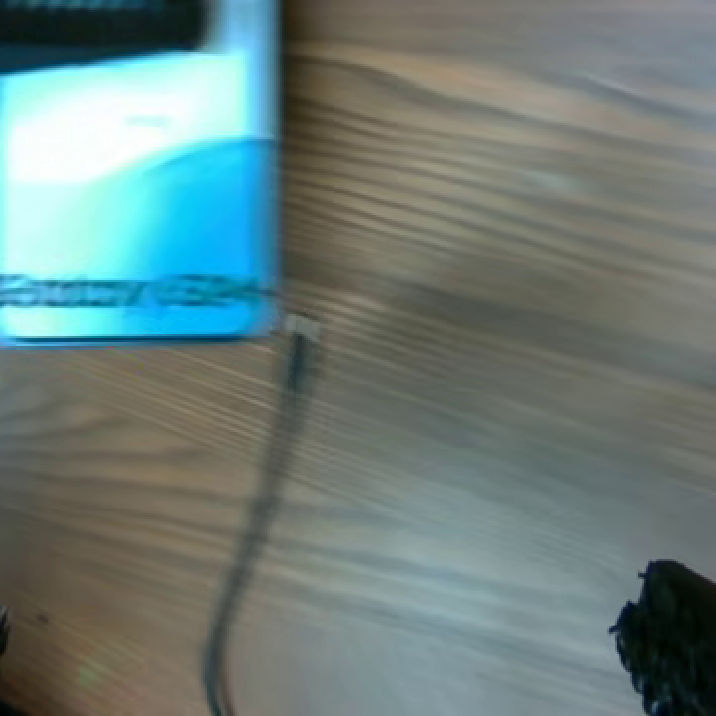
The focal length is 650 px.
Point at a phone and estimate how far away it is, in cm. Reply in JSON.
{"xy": [124, 201], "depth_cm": 17.4}
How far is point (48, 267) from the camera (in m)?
0.175
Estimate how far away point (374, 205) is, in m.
0.224
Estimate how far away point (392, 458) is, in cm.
24.3
